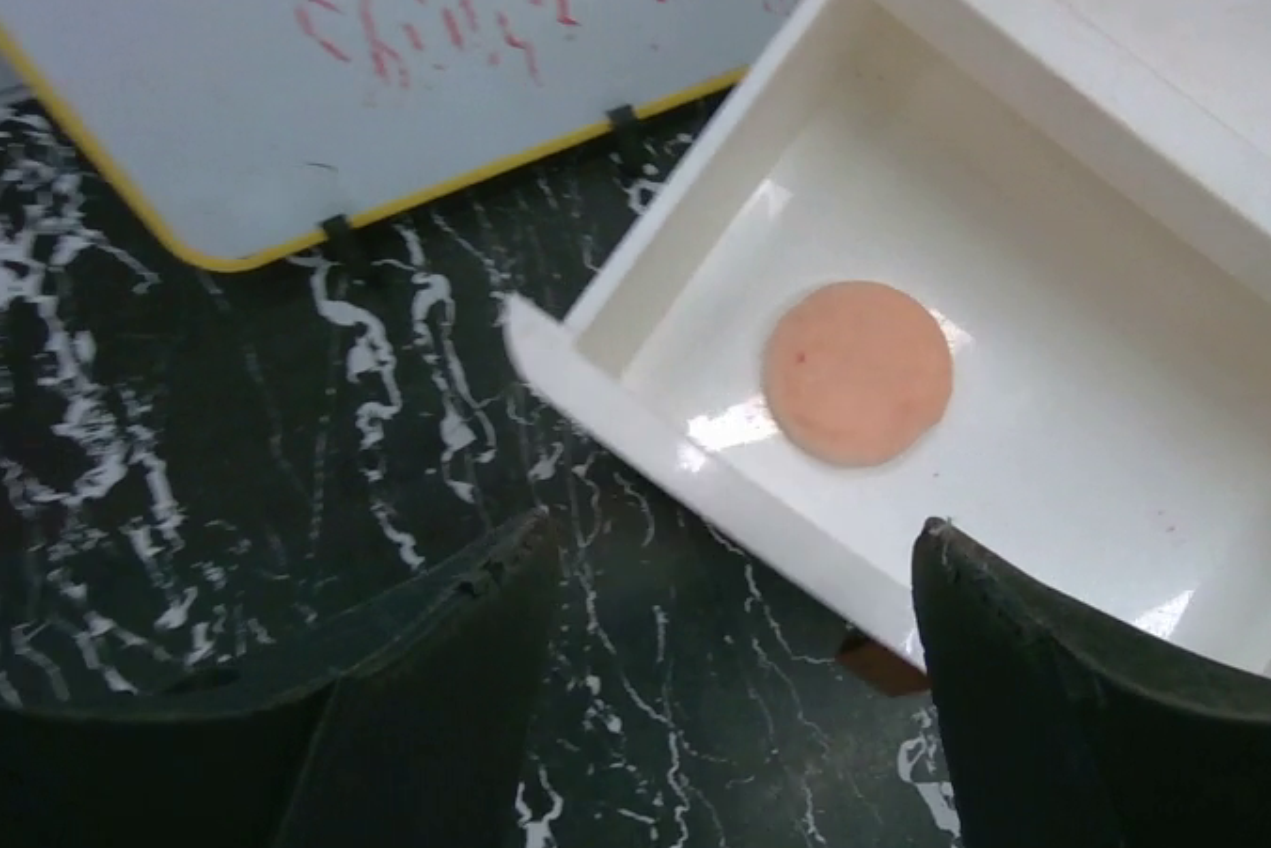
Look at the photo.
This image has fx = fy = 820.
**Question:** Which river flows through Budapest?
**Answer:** The Danube flows through Budapest.

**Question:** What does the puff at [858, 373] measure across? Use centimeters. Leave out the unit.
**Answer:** 6.1

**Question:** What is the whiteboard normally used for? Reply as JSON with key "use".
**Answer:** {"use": "writing and drawing with erasable markers"}

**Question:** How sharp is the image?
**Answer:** The image is somewhat soft and slightly blurry.

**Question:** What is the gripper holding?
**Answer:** Nothing

